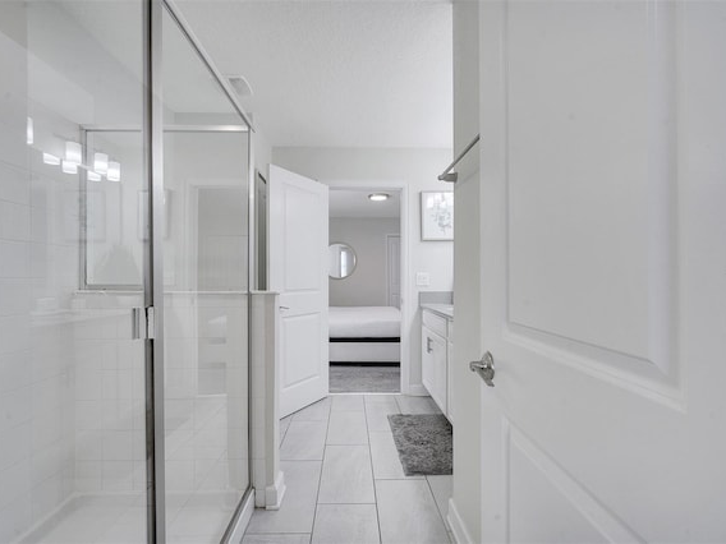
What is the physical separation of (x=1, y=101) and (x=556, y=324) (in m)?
1.17

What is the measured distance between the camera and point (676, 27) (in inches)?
15.1

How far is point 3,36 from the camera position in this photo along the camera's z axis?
2.71ft

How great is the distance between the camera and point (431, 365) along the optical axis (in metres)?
3.12

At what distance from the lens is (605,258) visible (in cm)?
49

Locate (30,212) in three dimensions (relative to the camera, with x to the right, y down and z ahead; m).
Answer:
(-0.74, -0.13, 0.84)

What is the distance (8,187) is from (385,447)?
2.36 meters

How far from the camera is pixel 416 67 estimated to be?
228cm

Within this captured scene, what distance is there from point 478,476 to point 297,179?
2.60 metres

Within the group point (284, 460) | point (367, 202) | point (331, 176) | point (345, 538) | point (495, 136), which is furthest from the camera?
point (367, 202)

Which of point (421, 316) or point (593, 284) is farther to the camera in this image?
point (421, 316)

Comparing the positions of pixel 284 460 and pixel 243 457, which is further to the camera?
pixel 284 460

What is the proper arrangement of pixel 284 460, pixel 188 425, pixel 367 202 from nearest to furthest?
pixel 188 425 → pixel 284 460 → pixel 367 202

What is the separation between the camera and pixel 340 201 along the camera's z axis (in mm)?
6385

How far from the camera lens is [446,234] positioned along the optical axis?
3.65 metres

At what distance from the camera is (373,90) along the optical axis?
8.42 feet

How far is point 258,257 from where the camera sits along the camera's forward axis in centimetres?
345

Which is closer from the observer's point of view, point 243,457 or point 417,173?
point 243,457

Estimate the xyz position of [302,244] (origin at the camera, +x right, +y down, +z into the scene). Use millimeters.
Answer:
(-524, -238, 3270)

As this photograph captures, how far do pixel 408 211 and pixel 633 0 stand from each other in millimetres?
3189

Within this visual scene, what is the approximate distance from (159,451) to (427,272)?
2.90m

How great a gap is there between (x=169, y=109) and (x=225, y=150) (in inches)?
19.4

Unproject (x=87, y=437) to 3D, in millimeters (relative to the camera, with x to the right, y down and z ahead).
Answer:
(-716, 430, 983)
